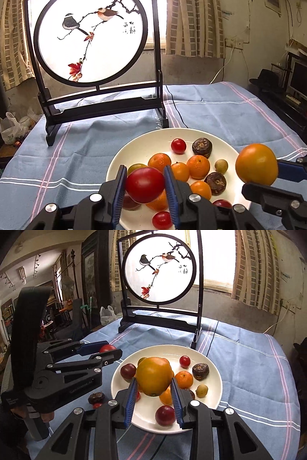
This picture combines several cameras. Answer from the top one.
[request] open gripper how much for the red tomato at pixel [145, 185]?
A. 4.4 inches
B. 2.3 inches
C. 1.2 inches
[reply] C
[request] Does the red tomato at pixel [145, 185] or the framed round bird screen at pixel [93, 46] sit farther from the camera?
A. the red tomato
B. the framed round bird screen
[reply] B
[request] At what distance from the camera does the blue cloth at pixel [73, 167] appear?
A. 2.5 inches
B. 5.4 inches
C. 11.5 inches
[reply] C
